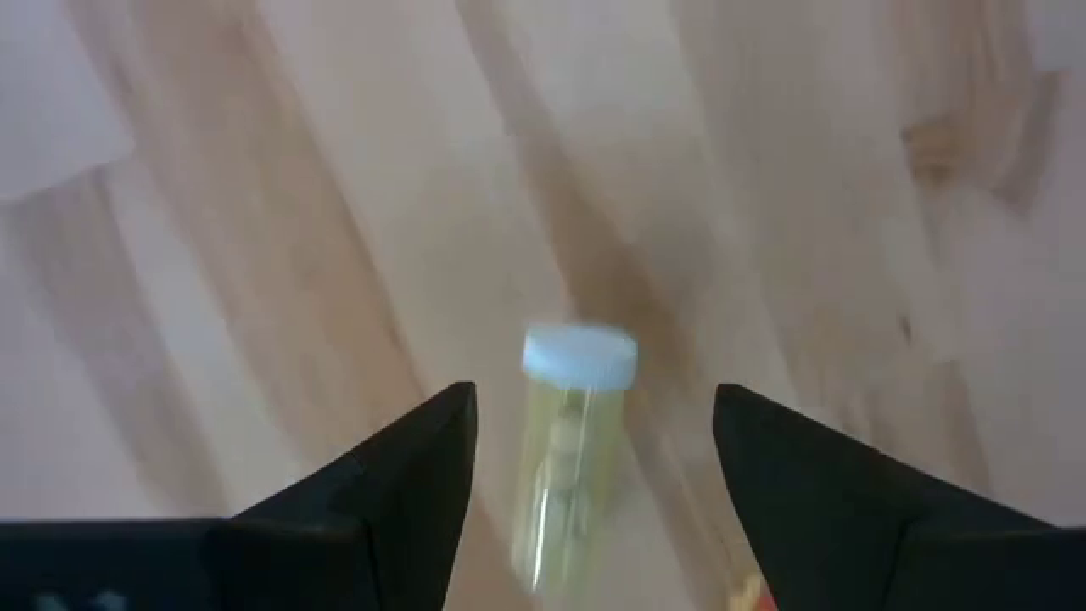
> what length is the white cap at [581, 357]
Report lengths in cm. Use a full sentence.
In the real world, the longest dimension of the white cap at [581, 357] is about 2.8 centimeters.
